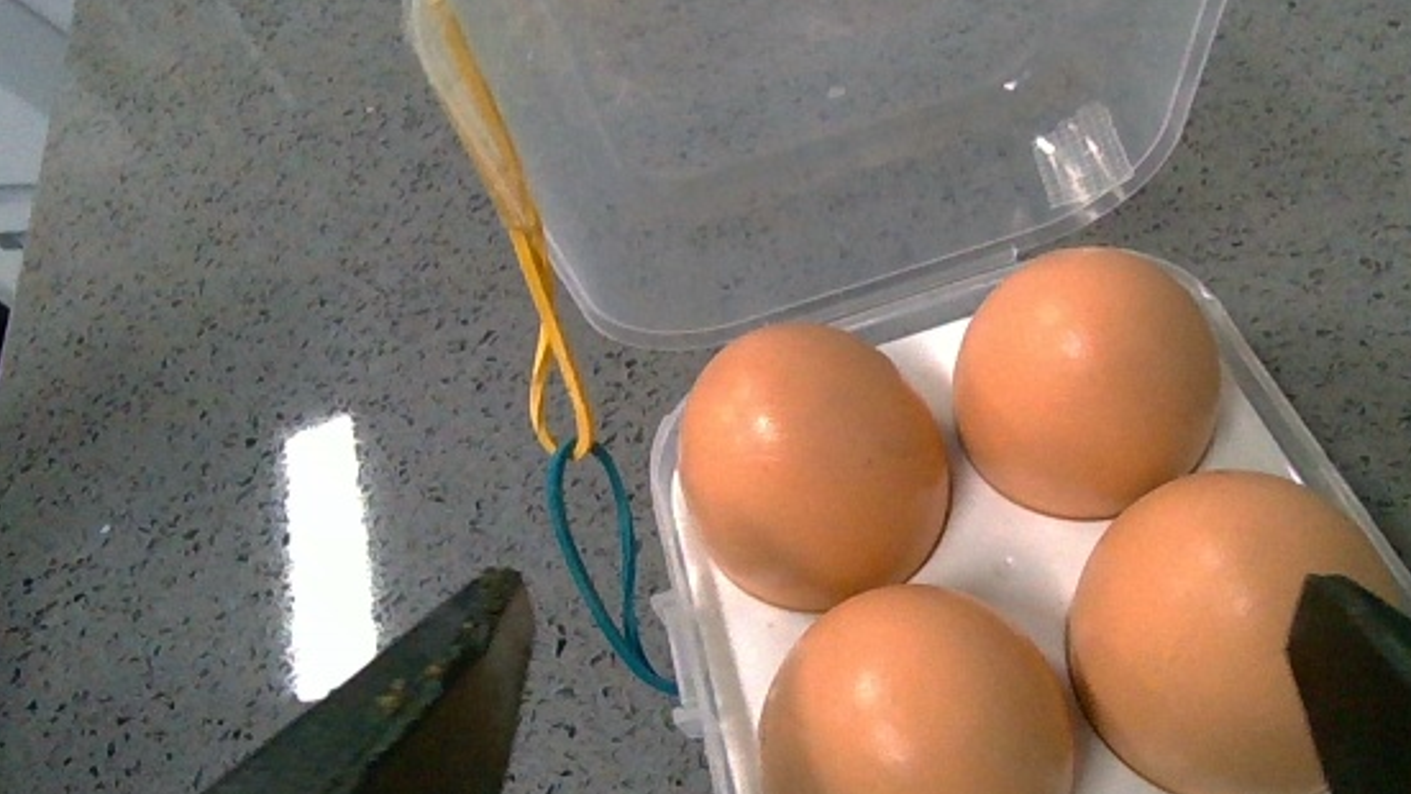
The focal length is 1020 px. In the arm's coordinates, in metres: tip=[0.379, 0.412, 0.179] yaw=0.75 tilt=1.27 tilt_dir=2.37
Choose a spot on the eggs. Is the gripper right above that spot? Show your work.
Eggs: pixel (905, 605)
Spot straight below the gripper: (907, 694)
Offset right in the picture ≈ 0.000 m
Offset up in the picture ≈ 0.012 m
Picture right, in the arm's axes = (cos(yaw), sin(yaw)) = (cos(0.75), sin(0.75)) = (0.732, 0.682)
Picture up, in the arm's axes = (-sin(yaw), cos(yaw)) = (-0.682, 0.732)
Move = offset right × picture right + offset up × picture up = 0.000 × (0.732, 0.682) + 0.012 × (-0.682, 0.732) = (-0.008, 0.009) m
Goal = tip + move = (0.379, 0.412) + (-0.008, 0.009) = (0.371, 0.421) m
Distance to move = √((-0.008)² + 0.009²) = 0.012 m
Lined up (within 0.02 m)? 0.012 < 0.02, so yes
